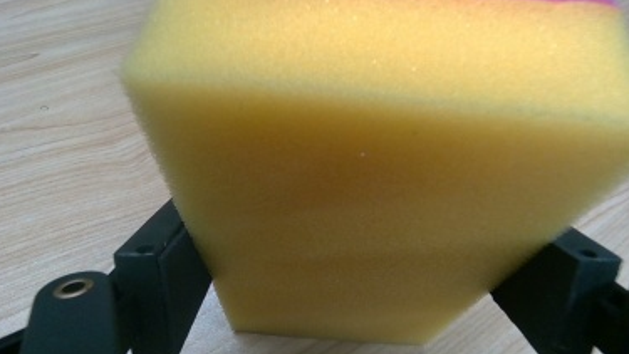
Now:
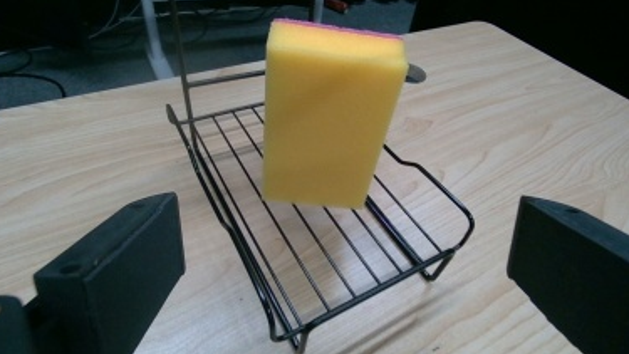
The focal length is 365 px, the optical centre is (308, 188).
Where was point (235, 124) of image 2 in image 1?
out of view
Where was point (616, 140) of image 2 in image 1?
out of view
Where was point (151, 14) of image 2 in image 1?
out of view
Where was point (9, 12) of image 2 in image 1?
out of view
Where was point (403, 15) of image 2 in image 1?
out of view
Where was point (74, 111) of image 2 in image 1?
out of view
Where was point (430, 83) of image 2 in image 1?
out of view
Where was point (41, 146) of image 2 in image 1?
out of view
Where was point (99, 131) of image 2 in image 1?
out of view
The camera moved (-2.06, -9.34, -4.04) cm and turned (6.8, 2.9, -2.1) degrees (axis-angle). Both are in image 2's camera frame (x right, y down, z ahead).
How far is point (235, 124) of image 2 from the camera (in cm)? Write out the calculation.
Same point in image 1: out of view, so can't triangulate
Estimated depth ~ 34.9 cm
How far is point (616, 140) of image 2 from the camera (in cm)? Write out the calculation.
Same point in image 1: out of view, so can't triangulate
Estimated depth ~ 40.8 cm
